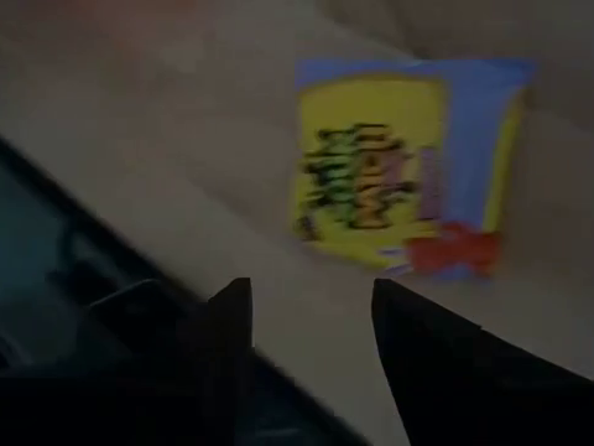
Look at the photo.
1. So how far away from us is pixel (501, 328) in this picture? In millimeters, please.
148 mm.
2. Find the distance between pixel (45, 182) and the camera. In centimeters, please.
26.5 cm.
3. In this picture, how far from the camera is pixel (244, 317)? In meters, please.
0.087 m.
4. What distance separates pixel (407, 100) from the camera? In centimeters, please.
14.2 cm.
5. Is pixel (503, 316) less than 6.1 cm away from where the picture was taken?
No.
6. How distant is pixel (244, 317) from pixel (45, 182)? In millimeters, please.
244 mm.
